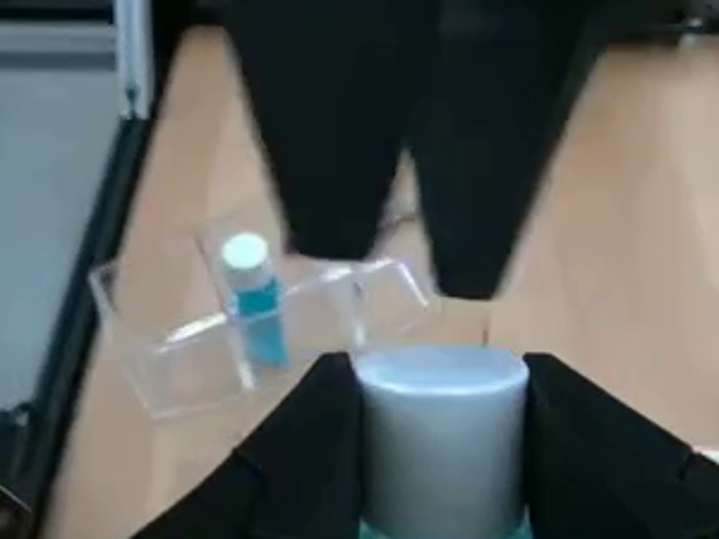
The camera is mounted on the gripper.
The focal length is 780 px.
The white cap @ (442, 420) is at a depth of 9.0 centimeters.
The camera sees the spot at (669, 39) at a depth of 61.4 centimeters.
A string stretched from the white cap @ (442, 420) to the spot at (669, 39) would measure 61.0 centimeters.
